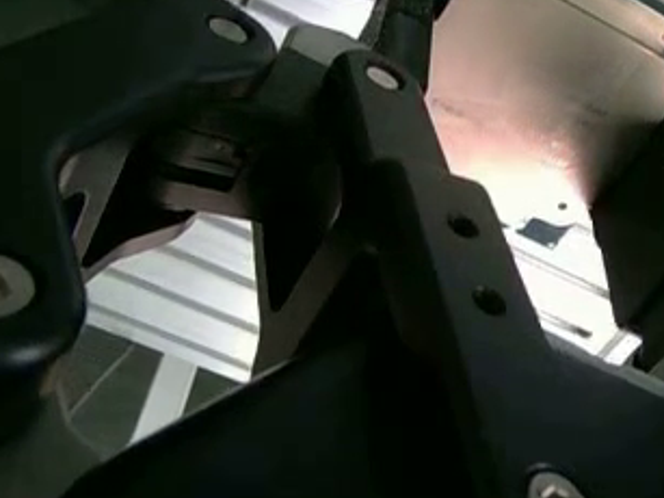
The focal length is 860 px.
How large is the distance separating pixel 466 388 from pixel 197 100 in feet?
0.158

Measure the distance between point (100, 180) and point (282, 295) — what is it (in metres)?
0.026

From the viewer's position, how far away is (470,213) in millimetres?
88

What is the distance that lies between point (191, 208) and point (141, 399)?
1.146 meters

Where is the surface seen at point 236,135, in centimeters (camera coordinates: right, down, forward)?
(-1.1, -1.4, 10.4)

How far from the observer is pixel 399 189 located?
0.088 m

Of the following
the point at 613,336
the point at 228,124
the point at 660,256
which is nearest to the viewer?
the point at 228,124

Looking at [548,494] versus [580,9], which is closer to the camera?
[548,494]

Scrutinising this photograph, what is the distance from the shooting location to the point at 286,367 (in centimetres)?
7.7

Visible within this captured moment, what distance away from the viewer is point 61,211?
76mm

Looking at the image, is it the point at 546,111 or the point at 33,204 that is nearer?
the point at 33,204

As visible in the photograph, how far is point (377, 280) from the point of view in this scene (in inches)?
3.54

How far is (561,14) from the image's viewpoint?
12.9cm

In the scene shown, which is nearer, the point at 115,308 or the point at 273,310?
the point at 273,310

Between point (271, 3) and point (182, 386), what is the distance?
84.4 cm

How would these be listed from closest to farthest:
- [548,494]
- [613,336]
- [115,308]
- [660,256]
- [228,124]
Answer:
[548,494] → [228,124] → [660,256] → [613,336] → [115,308]

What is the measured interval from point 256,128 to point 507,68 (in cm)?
5.1

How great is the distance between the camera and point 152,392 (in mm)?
1229

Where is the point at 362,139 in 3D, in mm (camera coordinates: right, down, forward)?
(3, -12, 96)

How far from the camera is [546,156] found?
0.143m

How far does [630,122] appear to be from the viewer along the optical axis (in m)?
0.138

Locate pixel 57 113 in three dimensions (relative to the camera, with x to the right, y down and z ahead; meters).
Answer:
(-0.025, -0.013, 0.084)
